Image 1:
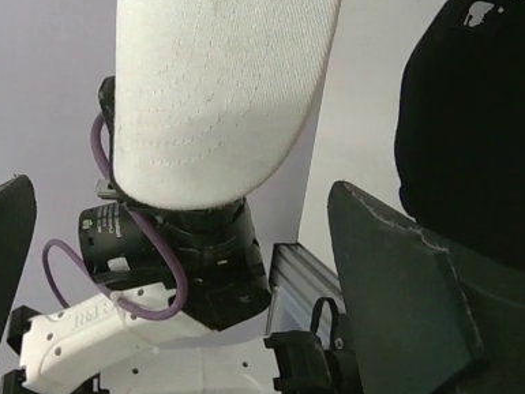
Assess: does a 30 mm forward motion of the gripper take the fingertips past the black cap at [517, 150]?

No

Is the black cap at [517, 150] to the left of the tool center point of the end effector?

No

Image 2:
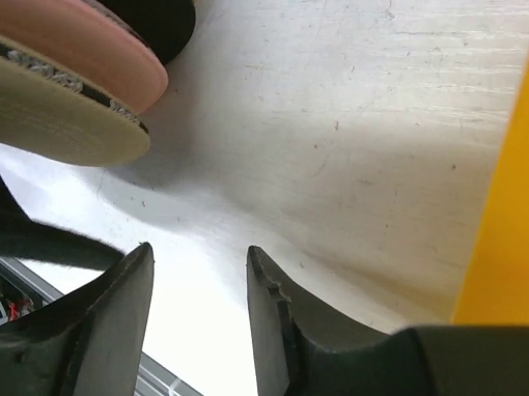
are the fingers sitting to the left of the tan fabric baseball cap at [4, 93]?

No

